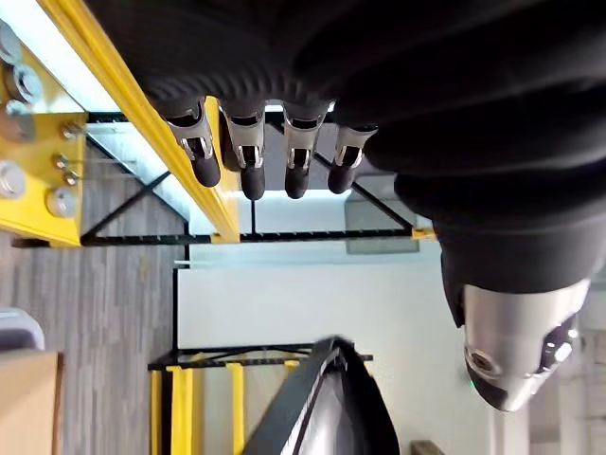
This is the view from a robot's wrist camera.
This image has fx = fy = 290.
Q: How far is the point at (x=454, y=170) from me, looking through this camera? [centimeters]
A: About 6.9 centimeters.
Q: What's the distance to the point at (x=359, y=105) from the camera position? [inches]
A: It's roughly 2.7 inches from the lens.
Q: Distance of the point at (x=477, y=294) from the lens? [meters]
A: It's 0.127 meters away.
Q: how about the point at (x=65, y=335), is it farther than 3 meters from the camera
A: no
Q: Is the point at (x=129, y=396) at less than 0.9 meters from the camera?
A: no
